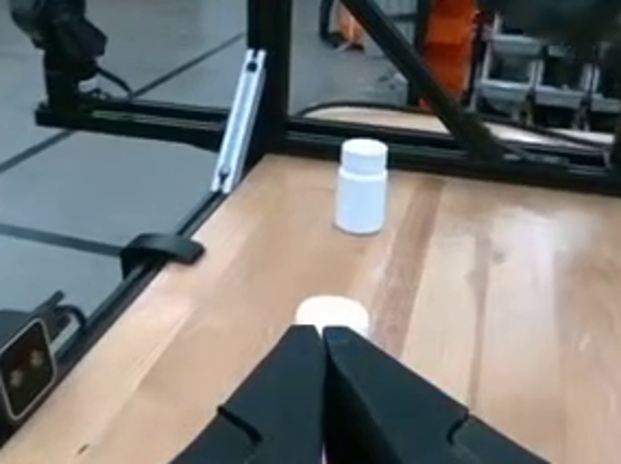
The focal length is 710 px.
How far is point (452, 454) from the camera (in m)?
0.065
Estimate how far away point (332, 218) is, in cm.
59.5
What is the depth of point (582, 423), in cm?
37.8
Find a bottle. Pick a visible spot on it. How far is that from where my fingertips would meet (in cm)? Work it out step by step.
Where the fingertips would meet: at (315, 353), depth ≈ 10.9 cm
Bottle: at (362, 177), depth ≈ 55.3 cm
Ahead = object depth − fingertip depth = 55.3 − 10.9 = 44.4 cm
Right of the fingertips ≈ 8.0 cm
Down from the fingertips ≈ -6.2 cm
Distance = √(ahead² + right² + down²) = √(44.4² + 8.0² + (-6.2)²) = 45.5 cm
